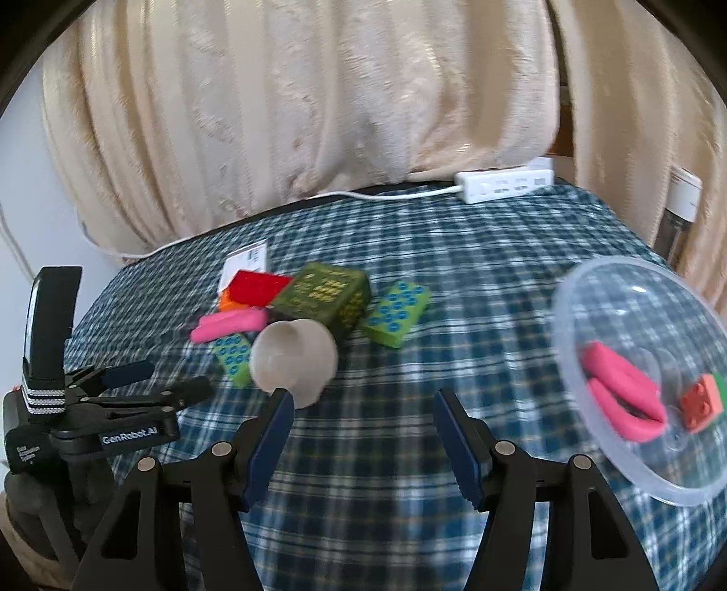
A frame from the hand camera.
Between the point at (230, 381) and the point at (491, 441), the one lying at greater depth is the point at (230, 381).
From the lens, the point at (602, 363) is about 12.9 cm away.
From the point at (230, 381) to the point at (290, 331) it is 8.5 cm.
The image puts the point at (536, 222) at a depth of 30.5 cm.
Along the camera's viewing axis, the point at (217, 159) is 43.0 cm out.
